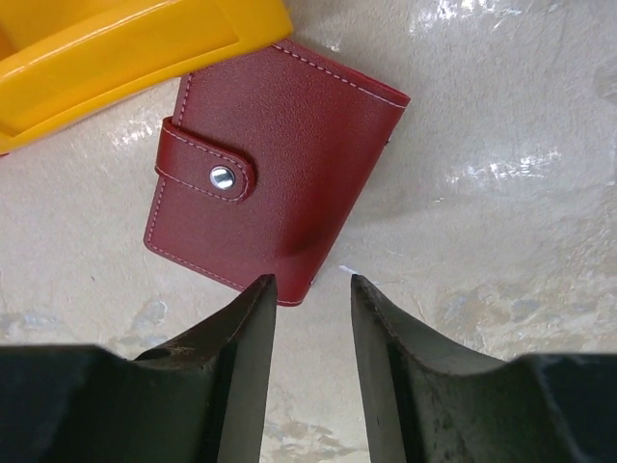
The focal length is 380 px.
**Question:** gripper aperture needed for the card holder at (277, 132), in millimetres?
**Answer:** 79 mm.

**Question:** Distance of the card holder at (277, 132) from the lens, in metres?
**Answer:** 0.134 m.

